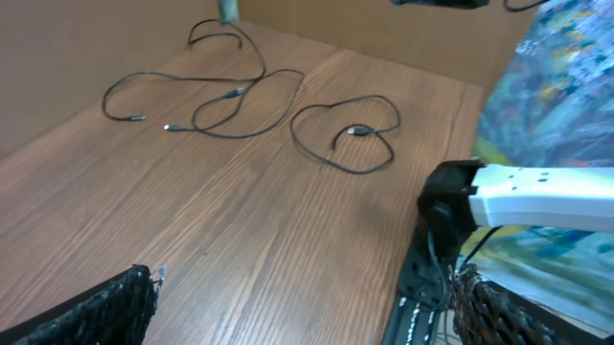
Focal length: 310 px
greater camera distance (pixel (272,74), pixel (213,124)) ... pixel (272,74)
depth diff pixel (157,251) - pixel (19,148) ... -5.1 in
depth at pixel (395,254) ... 19.3 in
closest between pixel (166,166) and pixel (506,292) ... pixel (506,292)
